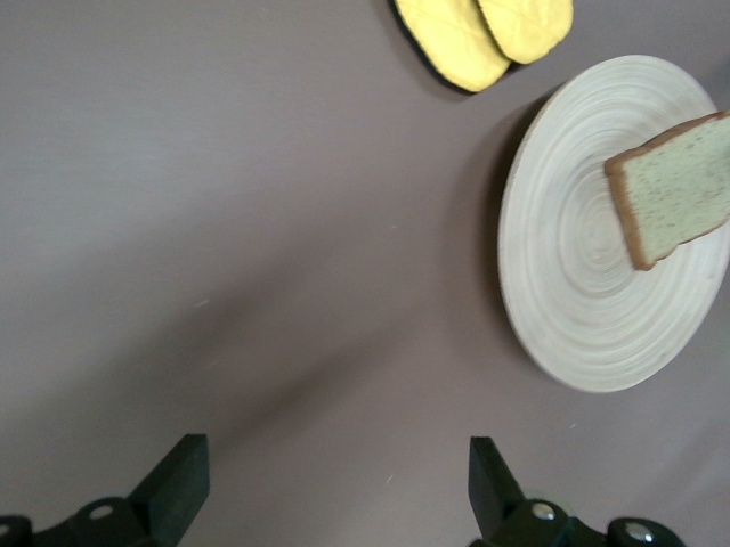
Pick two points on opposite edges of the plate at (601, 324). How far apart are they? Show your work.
Real size ~ 29.6 cm
Edges: (614, 58), (614, 390)
Apparent size = 390 - 58 = 332 px
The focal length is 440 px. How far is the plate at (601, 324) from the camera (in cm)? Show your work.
Distance from the camera = focal length * real size / apparent size = 440 * 29.6 / 332 = 39.2 cm
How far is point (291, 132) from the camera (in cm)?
30.1
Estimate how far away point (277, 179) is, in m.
0.301
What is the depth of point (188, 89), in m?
0.271
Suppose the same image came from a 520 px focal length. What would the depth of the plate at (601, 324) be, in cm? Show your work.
Distance from the camera = focal length * real size / apparent size = 520 * 29.6 / 332 = 46.4 cm
